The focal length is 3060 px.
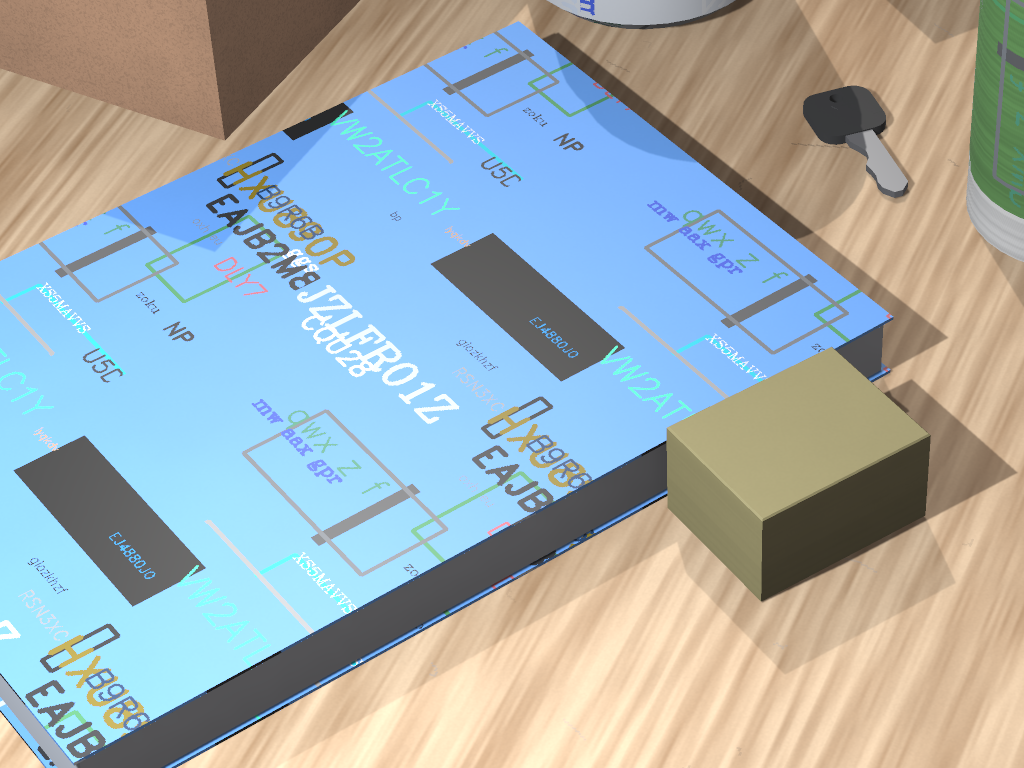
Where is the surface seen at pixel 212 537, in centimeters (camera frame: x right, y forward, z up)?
(-7.3, 75.1, -3.8)

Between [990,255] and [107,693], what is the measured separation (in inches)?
11.12

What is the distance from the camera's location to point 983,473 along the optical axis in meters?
0.783

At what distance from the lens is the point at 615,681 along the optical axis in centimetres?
73.7

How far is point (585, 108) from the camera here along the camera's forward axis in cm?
86.9

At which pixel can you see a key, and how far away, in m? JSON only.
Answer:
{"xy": [856, 129], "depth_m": 0.883}

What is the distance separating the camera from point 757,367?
0.787 m

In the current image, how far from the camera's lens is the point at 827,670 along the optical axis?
0.736m

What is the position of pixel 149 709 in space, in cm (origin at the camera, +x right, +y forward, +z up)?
(-8.4, 71.1, -7.5)

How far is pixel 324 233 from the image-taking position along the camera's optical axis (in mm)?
834

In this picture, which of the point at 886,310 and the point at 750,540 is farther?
the point at 886,310

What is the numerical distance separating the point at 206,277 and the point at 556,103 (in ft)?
0.388

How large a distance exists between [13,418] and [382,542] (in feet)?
0.354

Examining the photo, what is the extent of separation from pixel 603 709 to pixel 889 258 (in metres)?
0.181

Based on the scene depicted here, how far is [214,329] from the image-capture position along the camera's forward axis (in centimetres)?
80.7

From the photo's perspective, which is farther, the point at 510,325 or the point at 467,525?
the point at 510,325

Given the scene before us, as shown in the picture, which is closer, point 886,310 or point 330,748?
point 330,748

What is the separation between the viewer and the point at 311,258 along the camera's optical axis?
82.6cm
